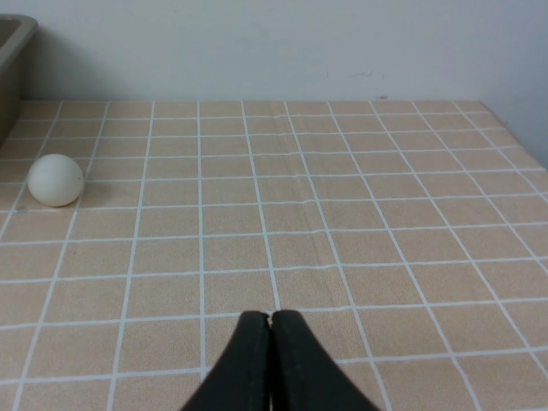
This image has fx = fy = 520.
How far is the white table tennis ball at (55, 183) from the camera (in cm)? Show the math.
Actual size ≈ 4.0 cm
Edge pixels: (55, 154), (55, 206)
Size in the image = 206 − 154 = 52 px
Depth = focal length × actual size ÷ size in the image = 520 × 4.0 ÷ 52 = 40.0 cm
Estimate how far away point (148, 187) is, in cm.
43.6
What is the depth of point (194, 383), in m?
0.283
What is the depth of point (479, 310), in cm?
33.0
